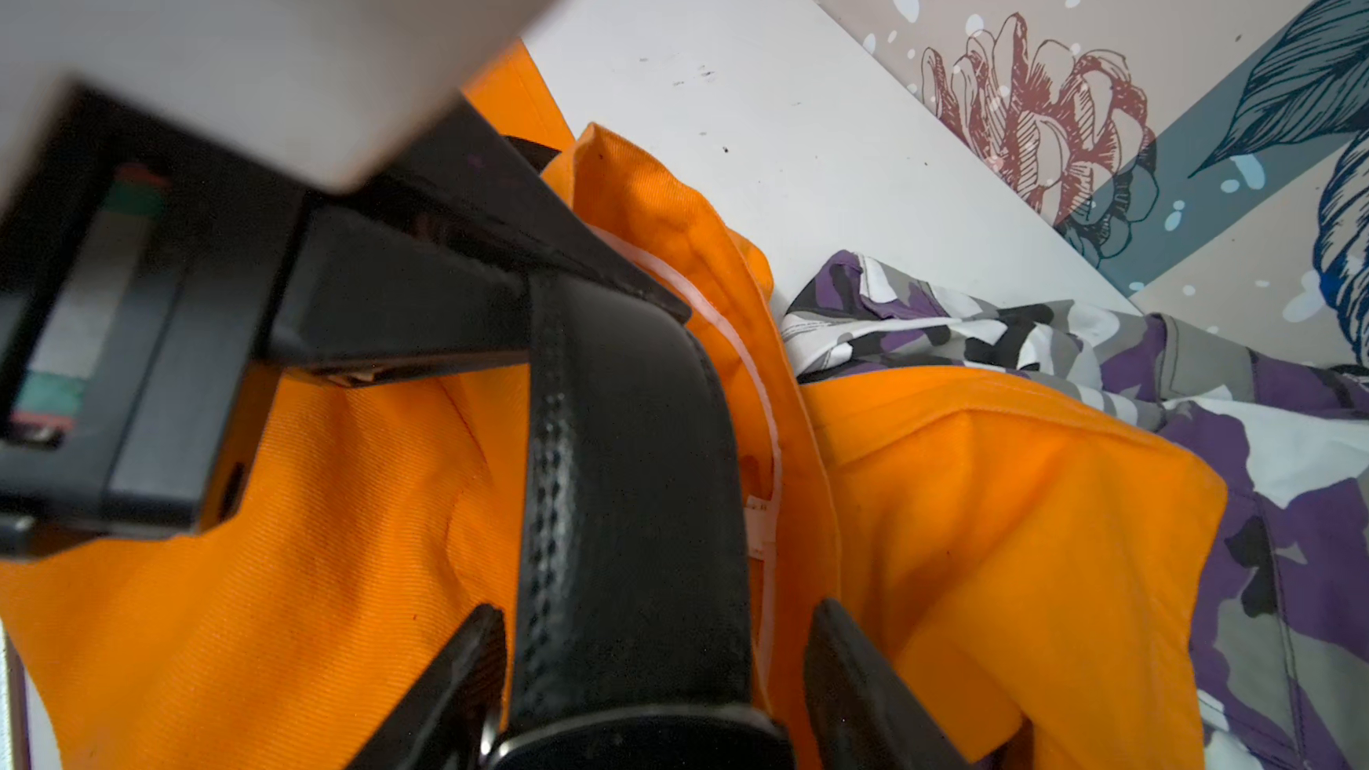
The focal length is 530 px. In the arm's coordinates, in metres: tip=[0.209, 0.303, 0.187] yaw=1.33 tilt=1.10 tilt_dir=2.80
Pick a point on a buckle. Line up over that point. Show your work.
Buckle: pixel (635, 757)
Spot straight below the gripper: (661, 627)
Gap right in the image ≈ -0.008 m
Gap up in the image ≈ -0.016 m
Image right, in the arm's axes = (cos(yaw), sin(yaw)) = (cos(1.33), sin(1.33)) = (0.238, 0.971)
Image up, in the arm's axes = (-sin(yaw), cos(yaw)) = (-0.971, 0.238)
Move = gap right · image right + gap up · image up = -0.008 · (0.238, 0.971) + (-0.016) · (-0.971, 0.238) = (0.014, -0.012) m
New position = tip + move = (0.209, 0.303) + (0.014, -0.012) = (0.223, 0.291) m
Distance to move = √(0.014² + (-0.012)²) = 0.018 m
Already lined up (within 0.02 m)? 0.018 < 0.02, so yes
